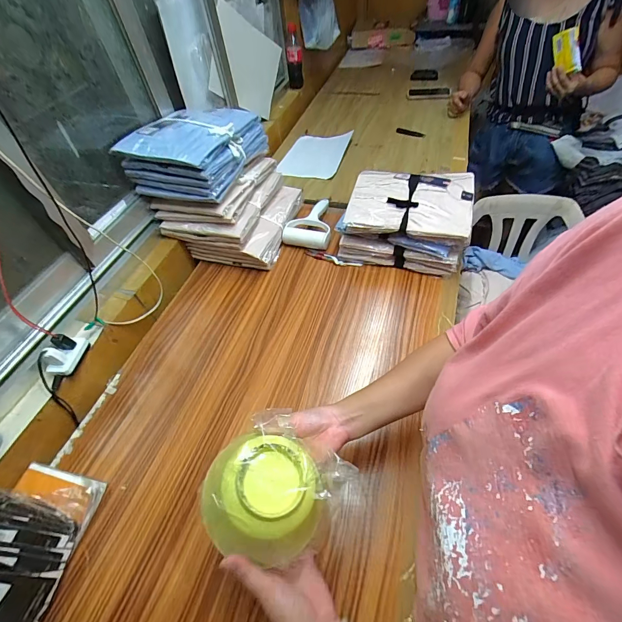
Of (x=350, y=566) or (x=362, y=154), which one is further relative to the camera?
(x=362, y=154)

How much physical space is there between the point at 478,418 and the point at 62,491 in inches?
23.65

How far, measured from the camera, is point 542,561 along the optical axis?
0.18m

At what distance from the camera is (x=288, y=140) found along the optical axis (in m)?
1.25

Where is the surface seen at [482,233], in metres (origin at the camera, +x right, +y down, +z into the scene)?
(0.573, -0.260, 1.098)

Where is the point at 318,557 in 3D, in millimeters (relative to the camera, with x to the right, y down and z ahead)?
(10, 333, 444)

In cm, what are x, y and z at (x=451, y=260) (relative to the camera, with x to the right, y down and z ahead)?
(29.5, -10.6, 69.2)

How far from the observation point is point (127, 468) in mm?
542

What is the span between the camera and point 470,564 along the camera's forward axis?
0.724ft

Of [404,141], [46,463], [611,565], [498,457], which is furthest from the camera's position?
[404,141]

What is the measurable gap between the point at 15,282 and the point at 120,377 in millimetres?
247

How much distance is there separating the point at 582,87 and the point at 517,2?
34.6 cm

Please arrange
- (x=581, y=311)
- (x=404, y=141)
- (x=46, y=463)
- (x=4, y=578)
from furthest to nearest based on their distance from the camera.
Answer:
(x=404, y=141)
(x=46, y=463)
(x=4, y=578)
(x=581, y=311)

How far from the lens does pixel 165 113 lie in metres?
0.78

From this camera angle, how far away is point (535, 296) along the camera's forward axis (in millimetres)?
243

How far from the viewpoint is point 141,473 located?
21.11 inches

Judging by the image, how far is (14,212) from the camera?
1.862 ft

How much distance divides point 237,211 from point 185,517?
1.900 ft

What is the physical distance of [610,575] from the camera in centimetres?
15.5

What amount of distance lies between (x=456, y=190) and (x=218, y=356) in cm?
61.2

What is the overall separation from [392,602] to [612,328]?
0.42 meters

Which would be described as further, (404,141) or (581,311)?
(404,141)

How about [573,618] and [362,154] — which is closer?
[573,618]
